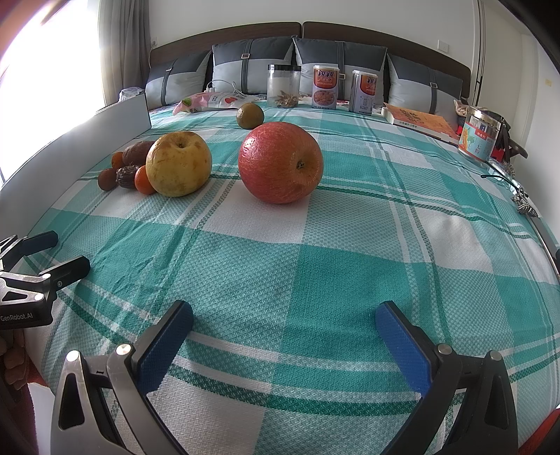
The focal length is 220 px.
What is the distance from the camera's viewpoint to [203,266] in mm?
131

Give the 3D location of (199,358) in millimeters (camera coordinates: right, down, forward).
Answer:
(-42, 59, 91)

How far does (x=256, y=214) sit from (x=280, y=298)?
0.248ft

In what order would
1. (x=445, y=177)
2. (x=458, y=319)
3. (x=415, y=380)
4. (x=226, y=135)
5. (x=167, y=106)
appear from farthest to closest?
(x=167, y=106) → (x=226, y=135) → (x=445, y=177) → (x=458, y=319) → (x=415, y=380)

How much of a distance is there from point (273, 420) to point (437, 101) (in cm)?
155.6

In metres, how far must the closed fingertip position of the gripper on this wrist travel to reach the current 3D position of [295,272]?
0.019

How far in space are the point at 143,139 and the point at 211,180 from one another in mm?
304

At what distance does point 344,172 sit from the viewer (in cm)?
22.3

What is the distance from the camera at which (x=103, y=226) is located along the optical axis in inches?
6.32

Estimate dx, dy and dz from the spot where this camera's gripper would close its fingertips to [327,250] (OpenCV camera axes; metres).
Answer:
(0.029, -0.031, 0.013)

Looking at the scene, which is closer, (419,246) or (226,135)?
(419,246)

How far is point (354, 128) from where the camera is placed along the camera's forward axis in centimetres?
35.7

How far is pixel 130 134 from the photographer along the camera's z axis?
0.360 metres

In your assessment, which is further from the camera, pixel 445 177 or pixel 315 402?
pixel 445 177

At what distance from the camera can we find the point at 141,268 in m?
0.127

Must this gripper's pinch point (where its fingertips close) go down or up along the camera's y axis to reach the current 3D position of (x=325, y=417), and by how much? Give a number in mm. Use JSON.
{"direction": "down", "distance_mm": 43}

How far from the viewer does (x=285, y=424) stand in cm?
7.0

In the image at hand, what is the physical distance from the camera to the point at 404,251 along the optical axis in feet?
0.464

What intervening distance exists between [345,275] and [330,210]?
6.4cm

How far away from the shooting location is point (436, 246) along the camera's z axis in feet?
0.474

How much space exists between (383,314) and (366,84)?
54.2 cm

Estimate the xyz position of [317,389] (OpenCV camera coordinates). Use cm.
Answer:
(1.6, 6.9, 8.2)

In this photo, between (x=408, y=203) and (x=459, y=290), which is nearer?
(x=459, y=290)

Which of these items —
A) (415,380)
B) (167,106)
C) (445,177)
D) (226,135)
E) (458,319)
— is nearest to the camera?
(415,380)

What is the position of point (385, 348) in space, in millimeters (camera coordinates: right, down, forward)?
(54, 56, 94)

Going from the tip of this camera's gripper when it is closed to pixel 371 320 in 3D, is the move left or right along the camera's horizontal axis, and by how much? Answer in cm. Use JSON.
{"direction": "right", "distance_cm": 4.7}

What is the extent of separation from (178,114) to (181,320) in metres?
0.625
